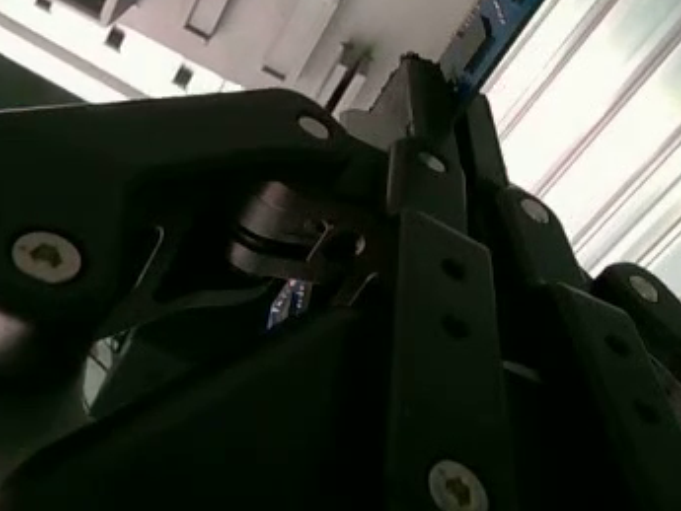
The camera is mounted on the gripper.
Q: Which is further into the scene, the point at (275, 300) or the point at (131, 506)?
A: The point at (275, 300).
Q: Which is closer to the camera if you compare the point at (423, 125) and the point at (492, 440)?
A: The point at (492, 440).
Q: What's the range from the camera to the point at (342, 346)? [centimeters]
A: 8.8 cm.
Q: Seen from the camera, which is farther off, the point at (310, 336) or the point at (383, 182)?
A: The point at (383, 182).
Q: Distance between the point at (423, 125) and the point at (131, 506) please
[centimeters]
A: 9.0 cm.
